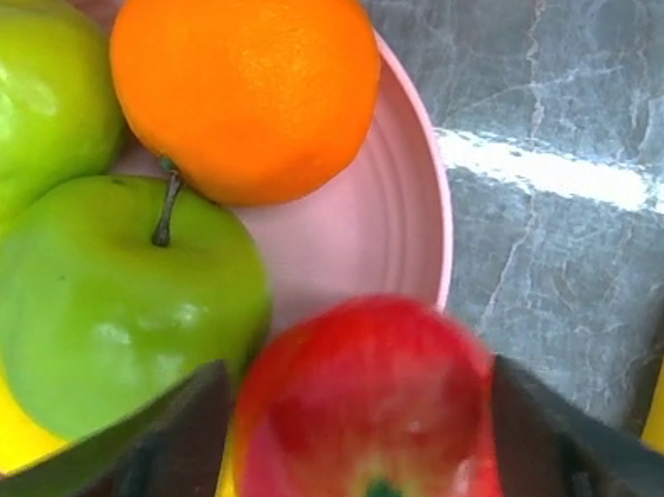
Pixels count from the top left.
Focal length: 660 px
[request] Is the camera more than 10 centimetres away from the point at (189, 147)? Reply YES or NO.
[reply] YES
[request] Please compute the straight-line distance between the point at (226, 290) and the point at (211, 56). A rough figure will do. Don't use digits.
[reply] six centimetres
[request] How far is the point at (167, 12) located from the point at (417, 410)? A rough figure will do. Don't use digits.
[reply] eleven centimetres
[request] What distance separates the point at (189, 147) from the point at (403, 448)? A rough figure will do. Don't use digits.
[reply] ten centimetres
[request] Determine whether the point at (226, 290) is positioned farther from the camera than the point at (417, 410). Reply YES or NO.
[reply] YES
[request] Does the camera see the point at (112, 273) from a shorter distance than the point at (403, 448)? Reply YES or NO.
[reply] NO
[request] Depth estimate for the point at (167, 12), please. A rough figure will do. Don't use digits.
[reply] seventeen centimetres
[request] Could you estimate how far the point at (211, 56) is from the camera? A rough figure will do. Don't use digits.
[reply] seventeen centimetres
